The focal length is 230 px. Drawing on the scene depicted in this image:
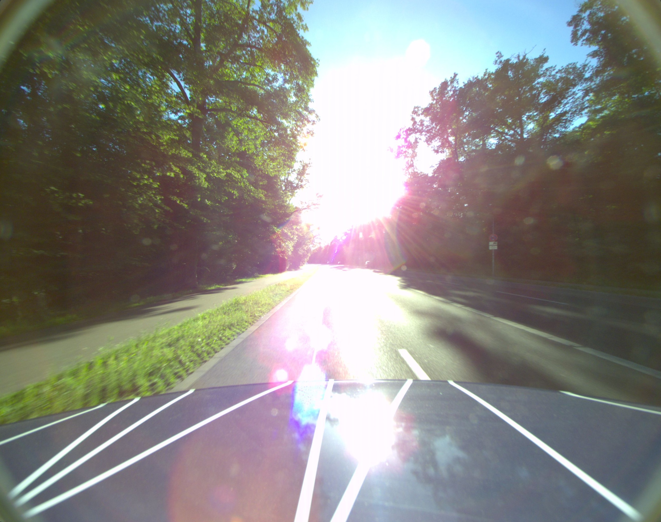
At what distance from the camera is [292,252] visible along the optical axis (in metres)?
41.7

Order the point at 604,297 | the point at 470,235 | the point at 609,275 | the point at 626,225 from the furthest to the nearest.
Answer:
the point at 470,235
the point at 609,275
the point at 626,225
the point at 604,297

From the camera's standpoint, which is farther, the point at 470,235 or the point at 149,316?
the point at 470,235

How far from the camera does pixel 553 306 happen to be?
7392 mm

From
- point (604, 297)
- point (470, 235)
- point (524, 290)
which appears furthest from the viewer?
point (470, 235)

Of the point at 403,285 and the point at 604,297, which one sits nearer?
the point at 604,297

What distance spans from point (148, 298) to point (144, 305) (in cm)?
218

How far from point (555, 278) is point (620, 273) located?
304cm

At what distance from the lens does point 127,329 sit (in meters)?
6.10

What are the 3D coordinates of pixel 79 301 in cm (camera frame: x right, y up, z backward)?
(-853, -127, -785)

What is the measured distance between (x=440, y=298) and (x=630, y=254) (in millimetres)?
11578

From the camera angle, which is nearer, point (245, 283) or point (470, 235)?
point (245, 283)

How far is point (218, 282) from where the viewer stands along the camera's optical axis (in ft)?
54.4

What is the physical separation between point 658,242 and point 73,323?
25.2m

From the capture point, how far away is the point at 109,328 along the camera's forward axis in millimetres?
6145

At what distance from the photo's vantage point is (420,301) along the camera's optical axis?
907 cm

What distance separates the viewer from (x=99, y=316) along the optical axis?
725cm

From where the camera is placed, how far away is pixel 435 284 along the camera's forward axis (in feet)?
47.8

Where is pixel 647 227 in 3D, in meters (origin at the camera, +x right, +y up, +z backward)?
(18.21, 2.08, -13.39)

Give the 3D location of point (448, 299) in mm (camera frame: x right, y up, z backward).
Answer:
(4832, -1466, -9584)

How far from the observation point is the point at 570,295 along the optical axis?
9.34 m

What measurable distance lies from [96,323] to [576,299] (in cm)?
1568

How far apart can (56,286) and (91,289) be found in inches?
180
